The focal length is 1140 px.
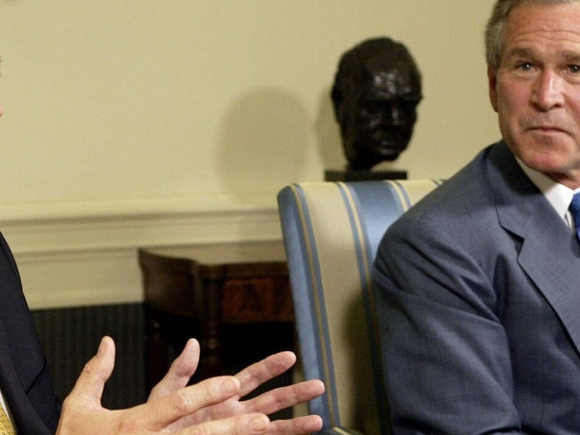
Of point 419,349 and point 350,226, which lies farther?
point 350,226

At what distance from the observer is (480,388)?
195 cm

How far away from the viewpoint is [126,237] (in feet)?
12.2

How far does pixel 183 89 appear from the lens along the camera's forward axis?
3777 mm

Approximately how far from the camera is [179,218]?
3.77m

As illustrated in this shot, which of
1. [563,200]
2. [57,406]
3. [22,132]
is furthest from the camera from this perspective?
[22,132]

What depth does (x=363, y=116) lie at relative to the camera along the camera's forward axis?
3.28m

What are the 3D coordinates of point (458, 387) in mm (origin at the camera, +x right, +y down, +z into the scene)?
(289, 292, 1958)

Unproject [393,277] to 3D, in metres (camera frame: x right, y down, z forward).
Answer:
(0.19, 0.11, 2.14)

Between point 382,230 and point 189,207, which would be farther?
point 189,207

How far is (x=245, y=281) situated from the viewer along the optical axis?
3.13 metres

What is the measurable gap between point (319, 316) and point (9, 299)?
0.77 metres

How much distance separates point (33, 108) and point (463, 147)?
1522 millimetres

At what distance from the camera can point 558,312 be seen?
202 cm

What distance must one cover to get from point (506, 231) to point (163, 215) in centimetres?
184

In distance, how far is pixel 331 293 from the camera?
7.73ft

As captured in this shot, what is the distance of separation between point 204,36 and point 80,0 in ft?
1.38

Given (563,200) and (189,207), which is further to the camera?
(189,207)

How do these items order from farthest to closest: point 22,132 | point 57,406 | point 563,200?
point 22,132 → point 563,200 → point 57,406

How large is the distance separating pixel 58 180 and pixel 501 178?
189 cm

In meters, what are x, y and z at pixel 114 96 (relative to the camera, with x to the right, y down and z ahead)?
(-0.57, -0.39, 3.70)

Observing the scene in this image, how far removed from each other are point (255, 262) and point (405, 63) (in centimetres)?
71

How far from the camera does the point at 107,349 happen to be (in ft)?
4.44
